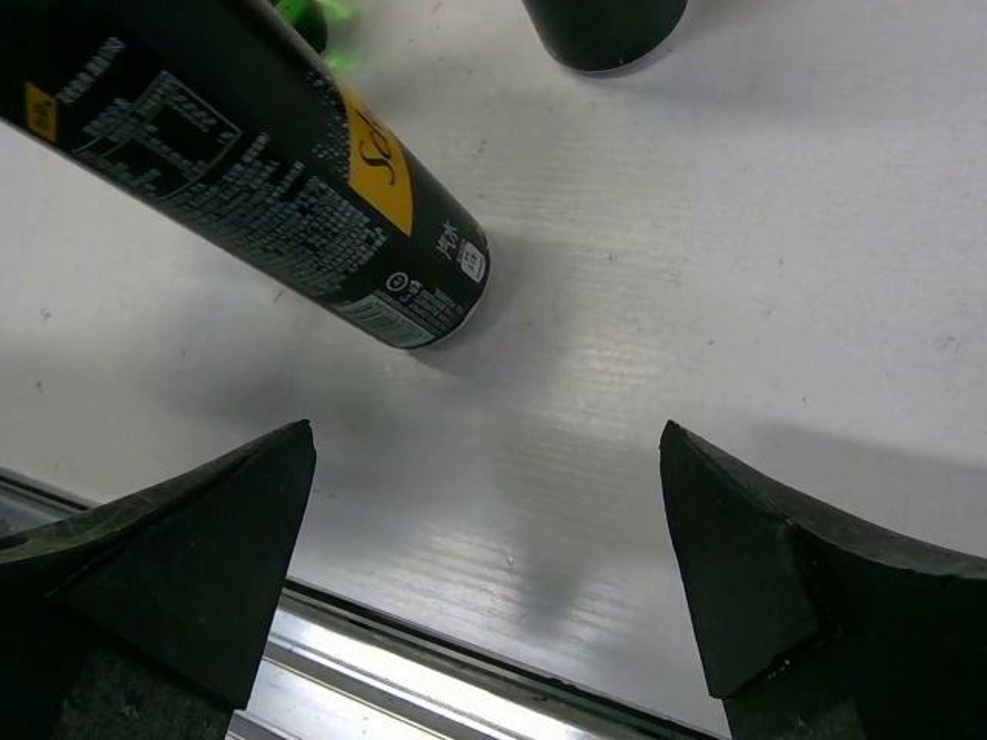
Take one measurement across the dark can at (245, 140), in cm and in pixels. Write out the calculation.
Physical size ≈ 5.1 cm
Endpoints: (192, 230), (303, 42)
Size in pixels = √((303 - 192)² + (230 - 42)²) = 218 px
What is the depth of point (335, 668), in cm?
21.4
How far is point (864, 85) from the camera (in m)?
0.189
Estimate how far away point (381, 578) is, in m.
0.216
